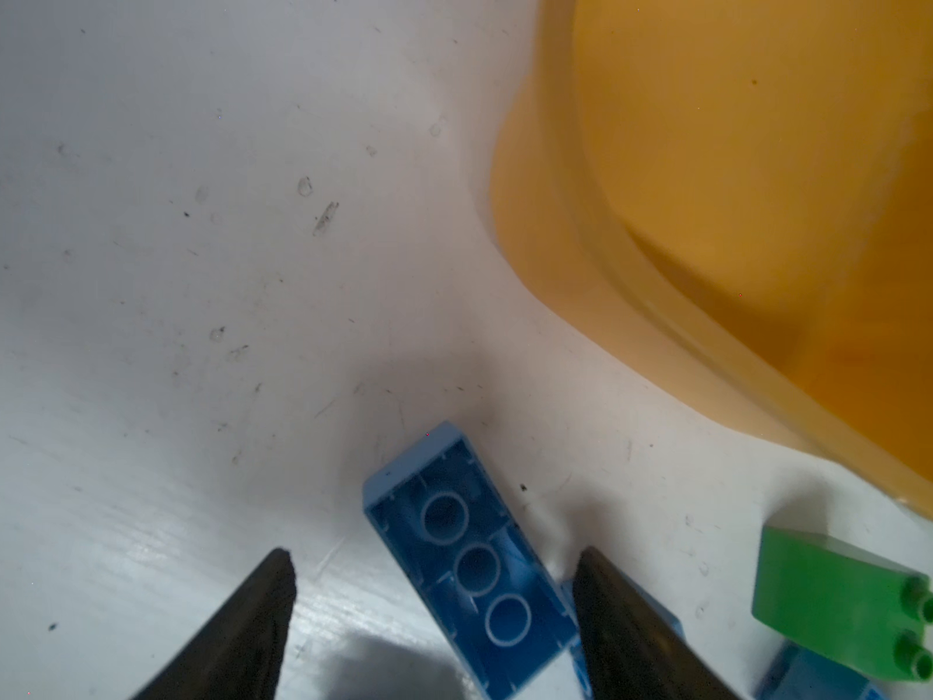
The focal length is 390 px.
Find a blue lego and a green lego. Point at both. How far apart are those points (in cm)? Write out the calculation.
Blue lego: pixel (439, 516), depth ~ 10.8 cm
Green lego: pixel (839, 599), depth ~ 13.0 cm
Difference across the image ~ 13.7 cm
Depth difference = 13.0 - 10.8 = 2.2 cm
Straight-line distance = sqrt(difference across the image**2 + depth difference**2) = sqrt(13.7**2 + 2.2**2) = 13.9 cm
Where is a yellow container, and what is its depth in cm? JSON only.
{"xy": [743, 166], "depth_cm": 14.5}
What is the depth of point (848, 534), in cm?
15.6
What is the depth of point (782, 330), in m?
0.15
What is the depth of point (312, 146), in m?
0.12
